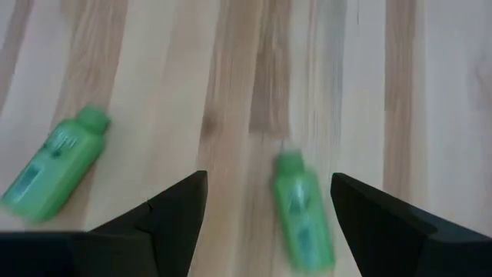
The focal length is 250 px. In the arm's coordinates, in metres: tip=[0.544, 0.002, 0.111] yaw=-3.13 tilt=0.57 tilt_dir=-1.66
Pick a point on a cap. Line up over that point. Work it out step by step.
Cap: pixel (93, 118)
Where the gripper would land: (249, 187)
Error right in the picture ≈ -0.130 m
Error up in the picture ≈ 0.055 m
Picture right, in the arm's axes = (cos(yaw), sin(yaw)) = (cos(-3.13), sin(-3.13)) = (-1.000, -0.012)
Picture up, in the arm's axes = (-sin(yaw), cos(yaw)) = (0.012, -1.000)
Move = error right · picture right + error up · picture up = -0.130 · (-1.000, -0.012) + 0.055 · (0.012, -1.000) = (0.131, -0.053) m
New position = tip + move = (0.544, 0.002) + (0.131, -0.053) = (0.675, -0.051) m
Distance to move = √(0.131² + (-0.053)²) = 0.141 m
Lined up before the move (within 0.02 m)? 0.141 ≥ 0.02, so no
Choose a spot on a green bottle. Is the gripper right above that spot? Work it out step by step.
Green bottle: pixel (36, 195)
Where the gripper would land: (249, 187)
Error right in the picture ≈ -0.164 m
Error up in the picture ≈ -0.007 m
Picture right, in the arm's axes = (cos(yaw), sin(yaw)) = (cos(-3.13), sin(-3.13)) = (-1.000, -0.012)
Picture up, in the arm's axes = (-sin(yaw), cos(yaw)) = (0.012, -1.000)
Move = error right · picture right + error up · picture up = -0.164 · (-1.000, -0.012) + (-0.007) · (0.012, -1.000) = (0.164, 0.009) m
New position = tip + move = (0.544, 0.002) + (0.164, 0.009) = (0.708, 0.011) m
Distance to move = √(0.164² + 0.009²) = 0.164 m
Lined up (within 0.02 m)? 0.164 ≥ 0.02, so no
